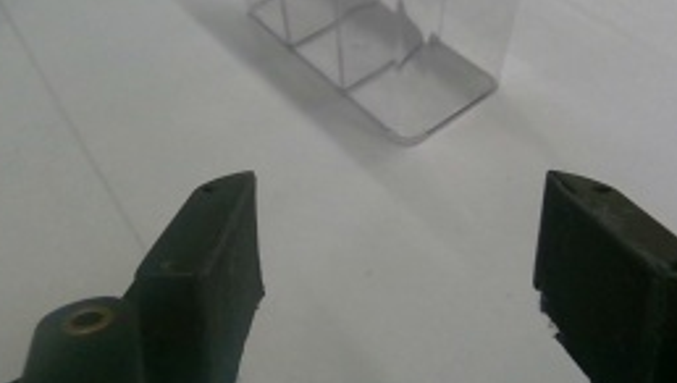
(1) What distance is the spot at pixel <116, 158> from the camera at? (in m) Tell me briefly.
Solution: About 0.246 meters.
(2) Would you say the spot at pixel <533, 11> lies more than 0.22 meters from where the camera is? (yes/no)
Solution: Yes.
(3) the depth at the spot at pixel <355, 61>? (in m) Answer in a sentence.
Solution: It's roughly 0.233 meters from the lens.
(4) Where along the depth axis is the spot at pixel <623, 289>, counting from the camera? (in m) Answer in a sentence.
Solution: It's about 0.076 meters away.
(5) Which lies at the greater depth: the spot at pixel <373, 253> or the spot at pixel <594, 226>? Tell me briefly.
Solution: Looks like the spot at pixel <373, 253>.
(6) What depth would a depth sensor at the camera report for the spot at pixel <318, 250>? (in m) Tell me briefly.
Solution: Maybe 0.213 meters.
